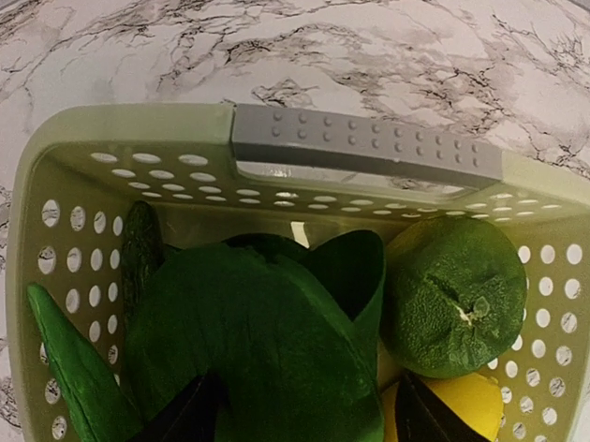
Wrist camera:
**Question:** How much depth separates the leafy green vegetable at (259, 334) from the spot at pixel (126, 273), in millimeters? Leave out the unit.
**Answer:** 45

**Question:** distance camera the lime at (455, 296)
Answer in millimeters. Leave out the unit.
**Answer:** 105

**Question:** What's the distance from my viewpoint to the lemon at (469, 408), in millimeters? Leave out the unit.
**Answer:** 106

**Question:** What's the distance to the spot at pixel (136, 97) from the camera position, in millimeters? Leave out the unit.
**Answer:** 154

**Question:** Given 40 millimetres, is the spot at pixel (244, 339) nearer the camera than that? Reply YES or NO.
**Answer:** NO

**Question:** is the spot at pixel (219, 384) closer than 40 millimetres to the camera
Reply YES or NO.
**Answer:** NO

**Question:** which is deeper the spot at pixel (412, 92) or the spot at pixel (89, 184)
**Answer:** spot at pixel (412, 92)

